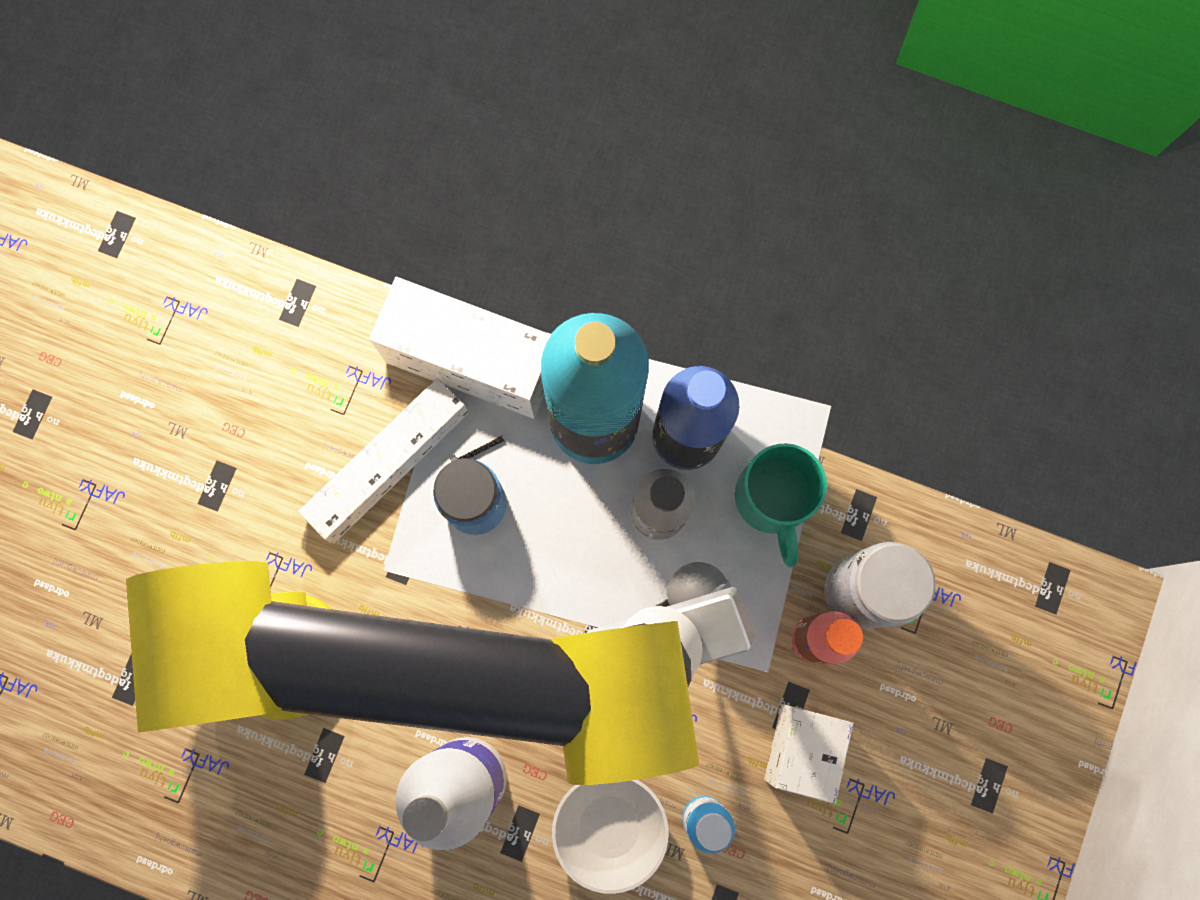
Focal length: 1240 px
camera-to-jar seen at (881, 585) distance = 106.0 cm
the bottle seen at (694, 417) depth = 104.2 cm
depth of the box seen at (384, 462) = 117.6 cm
the spot at (776, 459) / the box seen at (384, 462) distance = 38.0 cm
estimated depth of the spot at (776, 459) = 121.7 cm
measured depth of the spot at (1059, 737) = 118.1 cm
viewer distance to the spot at (331, 519) = 116.7 cm
